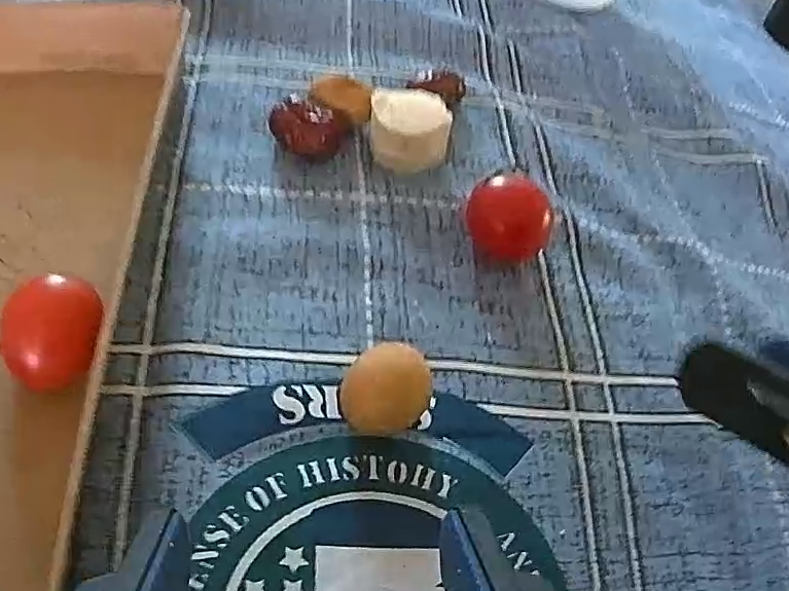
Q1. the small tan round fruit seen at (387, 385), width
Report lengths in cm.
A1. 2.7

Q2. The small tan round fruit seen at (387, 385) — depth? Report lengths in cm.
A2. 17.7

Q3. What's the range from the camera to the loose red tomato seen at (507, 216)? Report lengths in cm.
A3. 21.1

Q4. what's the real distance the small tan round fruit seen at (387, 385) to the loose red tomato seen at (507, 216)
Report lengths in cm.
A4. 8.1

